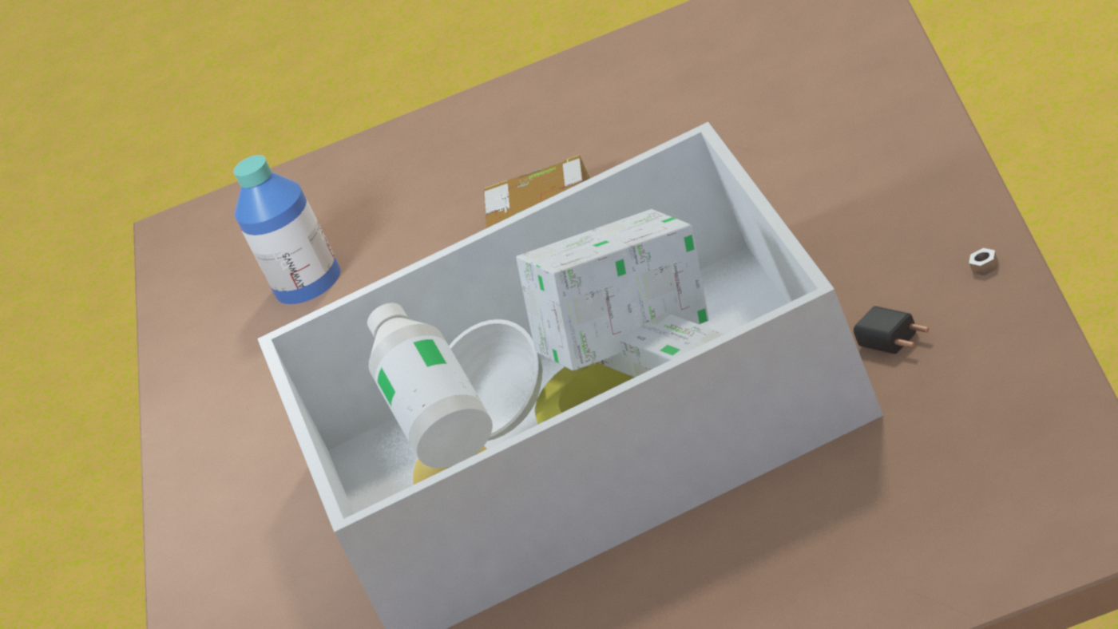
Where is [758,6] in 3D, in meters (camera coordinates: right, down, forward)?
(0.184, -0.284, 2.915)

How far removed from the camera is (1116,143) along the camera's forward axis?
12.699 feet

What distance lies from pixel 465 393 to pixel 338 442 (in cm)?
25.0

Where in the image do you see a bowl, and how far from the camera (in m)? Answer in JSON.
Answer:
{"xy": [501, 370], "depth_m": 2.477}

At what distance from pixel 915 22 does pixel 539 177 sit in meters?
0.361

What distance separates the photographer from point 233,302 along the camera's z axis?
282.6 cm

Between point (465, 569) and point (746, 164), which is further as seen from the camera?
point (746, 164)

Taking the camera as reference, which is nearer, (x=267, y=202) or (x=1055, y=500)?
(x=1055, y=500)

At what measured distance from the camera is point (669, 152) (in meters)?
2.528

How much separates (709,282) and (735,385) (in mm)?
282

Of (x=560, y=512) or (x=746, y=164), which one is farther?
(x=746, y=164)

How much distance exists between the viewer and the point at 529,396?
2417 millimetres

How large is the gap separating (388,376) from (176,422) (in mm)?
381

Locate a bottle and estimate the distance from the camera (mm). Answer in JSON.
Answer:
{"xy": [426, 389], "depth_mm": 2348}

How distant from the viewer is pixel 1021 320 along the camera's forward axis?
2.376 meters

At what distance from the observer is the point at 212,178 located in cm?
465.5

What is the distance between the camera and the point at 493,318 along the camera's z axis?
2.555m

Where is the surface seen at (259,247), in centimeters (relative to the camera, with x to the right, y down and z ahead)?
(-26.2, -5.9, 275.5)

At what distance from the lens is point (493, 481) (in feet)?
7.475
